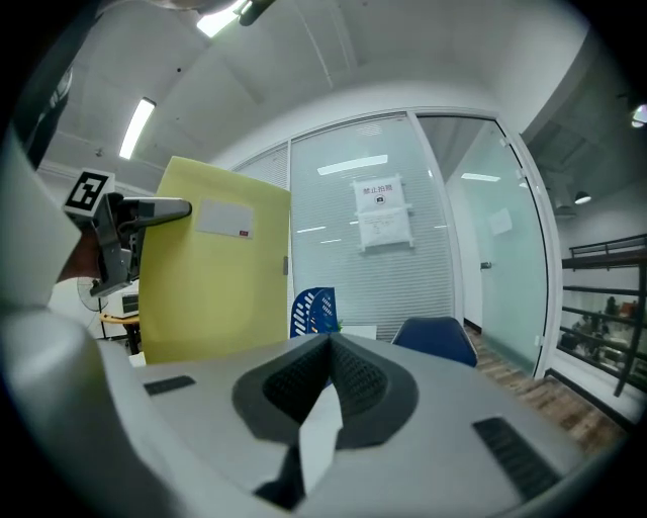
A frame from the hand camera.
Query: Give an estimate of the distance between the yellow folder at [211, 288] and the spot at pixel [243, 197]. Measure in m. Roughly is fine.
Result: 0.15
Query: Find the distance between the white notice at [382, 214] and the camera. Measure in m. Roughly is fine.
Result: 0.94
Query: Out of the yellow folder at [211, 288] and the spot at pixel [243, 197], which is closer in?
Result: yellow folder at [211, 288]
